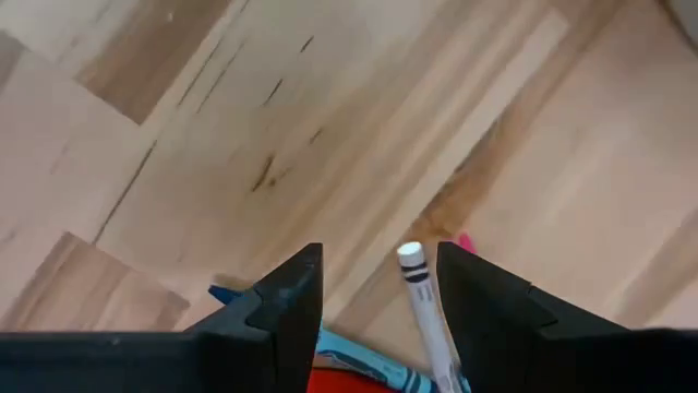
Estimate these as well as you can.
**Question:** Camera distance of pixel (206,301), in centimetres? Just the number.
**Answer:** 11.9

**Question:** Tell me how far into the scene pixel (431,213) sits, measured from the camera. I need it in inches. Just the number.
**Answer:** 4.9

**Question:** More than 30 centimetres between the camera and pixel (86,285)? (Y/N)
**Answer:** N.

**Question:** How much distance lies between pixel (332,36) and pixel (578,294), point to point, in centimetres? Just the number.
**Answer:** 13.8

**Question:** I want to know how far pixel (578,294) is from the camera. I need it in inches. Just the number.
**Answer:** 5.7

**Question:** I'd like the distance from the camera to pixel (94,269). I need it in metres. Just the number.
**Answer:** 0.110

